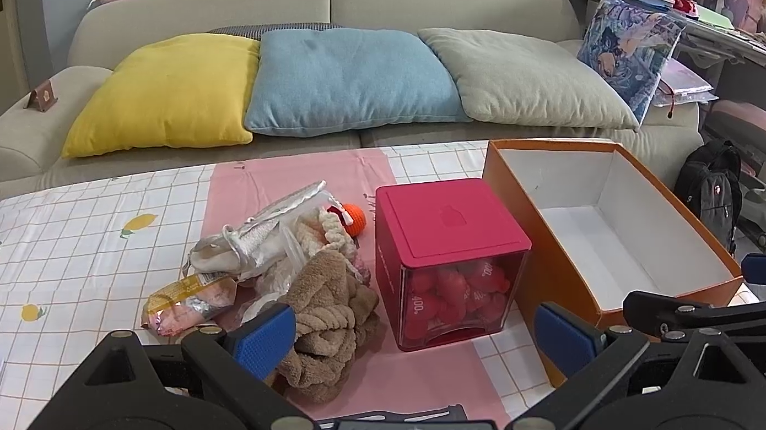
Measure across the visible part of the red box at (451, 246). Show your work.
Actual size ≈ 16.3 cm
Endpoints: (446, 181), (460, 340)
Apparent size = sqrt((460 - 446)^2 + (340 - 181)^2) = 160 px
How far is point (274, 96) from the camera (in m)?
0.70
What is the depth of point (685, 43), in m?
1.17
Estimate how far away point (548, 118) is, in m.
0.81
